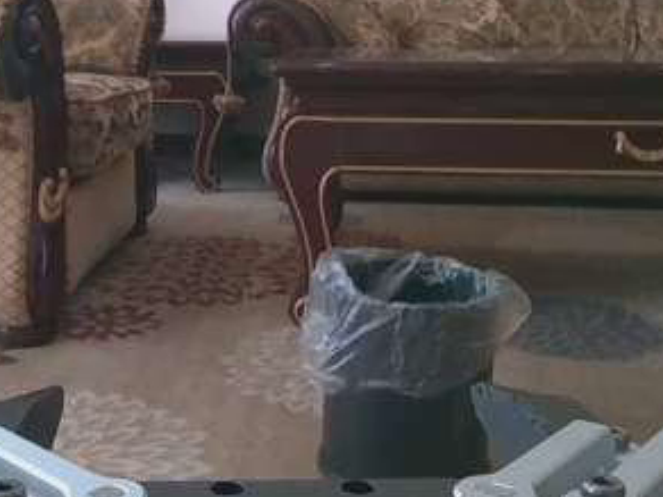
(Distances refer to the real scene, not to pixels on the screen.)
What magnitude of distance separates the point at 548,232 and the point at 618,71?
1.018 m

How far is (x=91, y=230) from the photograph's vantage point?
6.200 feet

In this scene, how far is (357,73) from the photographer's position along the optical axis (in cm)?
161.7

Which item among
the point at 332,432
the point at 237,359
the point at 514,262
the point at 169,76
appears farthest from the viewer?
the point at 169,76

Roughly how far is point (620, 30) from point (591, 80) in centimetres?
183.7

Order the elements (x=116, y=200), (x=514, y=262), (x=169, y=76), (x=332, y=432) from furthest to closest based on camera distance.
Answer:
(x=169, y=76)
(x=514, y=262)
(x=116, y=200)
(x=332, y=432)

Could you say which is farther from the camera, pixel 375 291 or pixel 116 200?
pixel 116 200

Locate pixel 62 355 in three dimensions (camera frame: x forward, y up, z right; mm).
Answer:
(1565, -191, -480)

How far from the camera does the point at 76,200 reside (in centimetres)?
175.2

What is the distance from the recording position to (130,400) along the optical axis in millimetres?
1401

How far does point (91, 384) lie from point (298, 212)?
1.700 feet

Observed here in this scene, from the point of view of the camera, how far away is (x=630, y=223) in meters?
2.706

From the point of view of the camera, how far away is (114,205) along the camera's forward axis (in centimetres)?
209.1

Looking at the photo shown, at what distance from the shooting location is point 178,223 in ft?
8.350

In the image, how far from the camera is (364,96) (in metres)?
1.652

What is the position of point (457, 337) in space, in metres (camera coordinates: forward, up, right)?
(1.099, -0.105, 0.147)

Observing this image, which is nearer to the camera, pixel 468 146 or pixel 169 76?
pixel 468 146

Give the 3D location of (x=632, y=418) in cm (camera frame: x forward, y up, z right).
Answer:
(142.2, -25.5, 44.8)

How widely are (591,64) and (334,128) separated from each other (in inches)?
17.97

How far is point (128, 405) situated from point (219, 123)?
66.23 inches

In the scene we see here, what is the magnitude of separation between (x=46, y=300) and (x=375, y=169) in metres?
0.633

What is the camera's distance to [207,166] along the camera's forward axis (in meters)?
2.994
